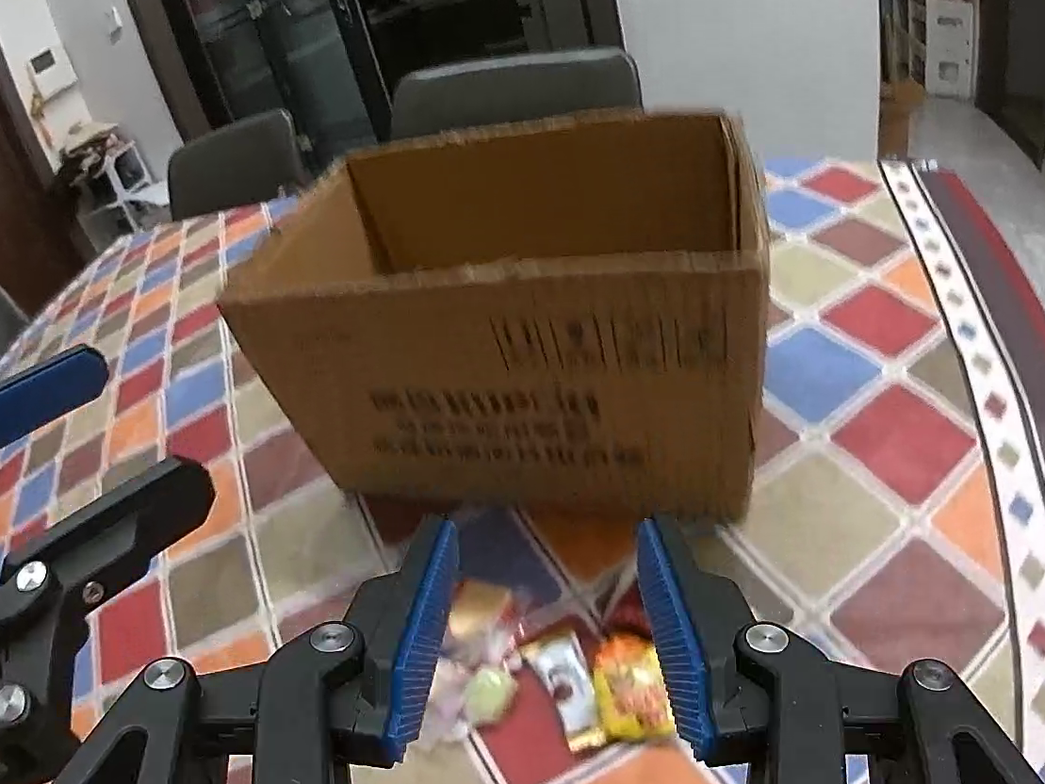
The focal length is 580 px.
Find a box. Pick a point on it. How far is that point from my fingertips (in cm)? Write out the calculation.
Where the fingertips would meet: pixel (552, 531), depth ≈ 12.9 cm
Box: pixel (504, 315), depth ≈ 19.8 cm
Forward = object depth - fingertip depth = 19.8 - 12.9 = 6.9 cm
Right of the fingertips ≈ -1.6 cm
Down from the fingertips ≈ -5.6 cm
Distance = √(forward² + right² + down²) = √(6.9² + (-1.6)² + (-5.6)²) = 9.0 cm
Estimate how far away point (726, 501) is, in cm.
25.4
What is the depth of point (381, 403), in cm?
25.1
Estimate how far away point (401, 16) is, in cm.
289.2
